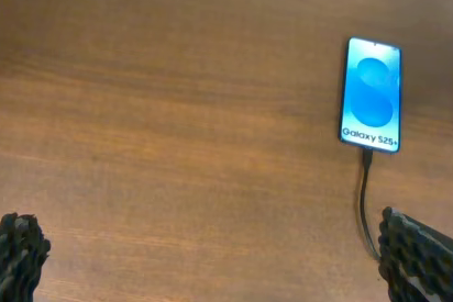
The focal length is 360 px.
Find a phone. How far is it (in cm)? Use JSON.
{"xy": [369, 121], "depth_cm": 44.6}
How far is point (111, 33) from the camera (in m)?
0.474
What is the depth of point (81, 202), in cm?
38.7
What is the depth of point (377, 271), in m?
0.385
